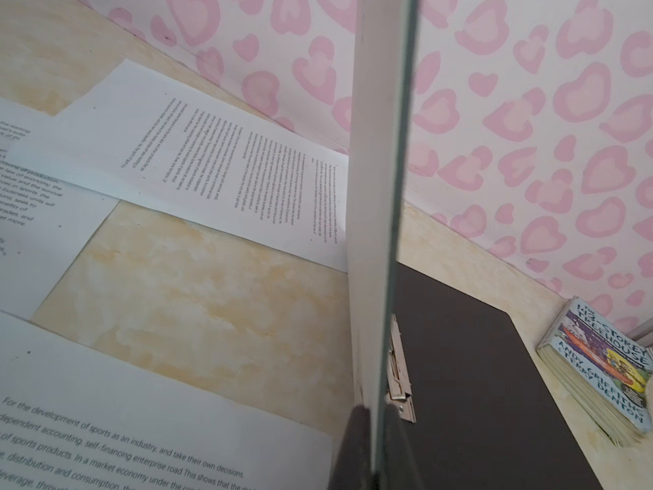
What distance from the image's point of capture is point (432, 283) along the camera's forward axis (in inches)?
16.05

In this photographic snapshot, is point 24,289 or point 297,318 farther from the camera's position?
point 297,318

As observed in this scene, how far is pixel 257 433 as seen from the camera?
228 millimetres

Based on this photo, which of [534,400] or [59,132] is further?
[534,400]

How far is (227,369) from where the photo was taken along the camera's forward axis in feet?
0.806

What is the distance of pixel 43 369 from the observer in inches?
8.21

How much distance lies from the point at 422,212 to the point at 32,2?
53.0cm

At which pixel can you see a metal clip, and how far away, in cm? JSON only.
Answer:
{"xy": [401, 373], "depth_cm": 29.3}

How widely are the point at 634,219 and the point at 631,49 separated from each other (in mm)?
246

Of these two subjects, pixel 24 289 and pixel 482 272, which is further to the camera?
pixel 482 272

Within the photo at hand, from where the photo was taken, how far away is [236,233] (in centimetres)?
32.4

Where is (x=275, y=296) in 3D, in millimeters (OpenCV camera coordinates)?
(-40, 40, 300)

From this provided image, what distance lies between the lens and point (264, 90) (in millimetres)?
509

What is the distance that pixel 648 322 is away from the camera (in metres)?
0.569

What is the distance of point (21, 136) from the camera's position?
11.75 inches

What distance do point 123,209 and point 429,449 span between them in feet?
0.964

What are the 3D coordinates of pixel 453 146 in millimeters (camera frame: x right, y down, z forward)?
(191, -138, 488)

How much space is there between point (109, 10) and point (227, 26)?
166 millimetres
